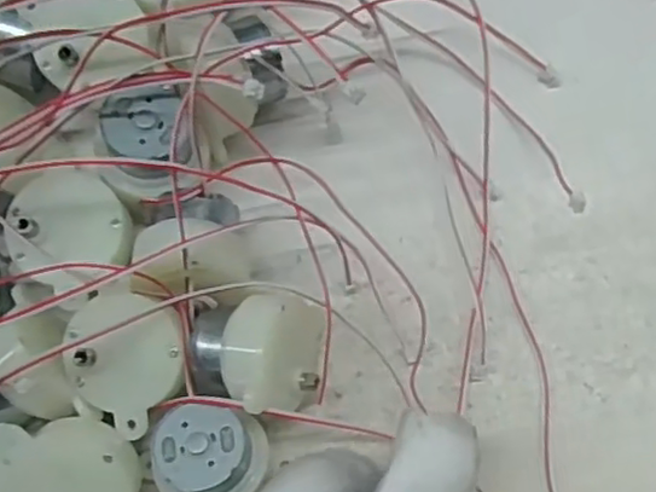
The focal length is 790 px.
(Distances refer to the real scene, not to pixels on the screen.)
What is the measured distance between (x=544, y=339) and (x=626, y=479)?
0.150ft

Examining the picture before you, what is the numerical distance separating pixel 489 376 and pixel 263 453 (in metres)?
0.068

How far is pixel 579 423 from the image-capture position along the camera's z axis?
0.702 feet

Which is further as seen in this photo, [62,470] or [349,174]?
[349,174]

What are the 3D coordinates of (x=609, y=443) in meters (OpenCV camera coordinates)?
(0.079, 0.056, 0.212)

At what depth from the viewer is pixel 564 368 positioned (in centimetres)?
22.0

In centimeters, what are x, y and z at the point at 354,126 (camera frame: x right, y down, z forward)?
(0.8, -3.5, 24.4)

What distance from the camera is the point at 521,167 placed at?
0.237m

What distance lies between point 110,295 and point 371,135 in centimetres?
9.0

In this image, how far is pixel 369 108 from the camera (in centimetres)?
24.5

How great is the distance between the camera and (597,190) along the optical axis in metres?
0.233

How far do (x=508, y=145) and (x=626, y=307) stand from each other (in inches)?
2.34

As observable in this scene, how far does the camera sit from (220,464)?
198mm

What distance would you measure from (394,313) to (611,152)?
8.1 cm

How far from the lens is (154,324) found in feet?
0.686

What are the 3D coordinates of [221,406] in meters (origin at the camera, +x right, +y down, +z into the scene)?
(-0.028, 0.043, 0.204)

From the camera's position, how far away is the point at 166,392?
0.209 m

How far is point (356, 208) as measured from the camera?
0.239m

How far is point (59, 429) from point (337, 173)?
0.352ft
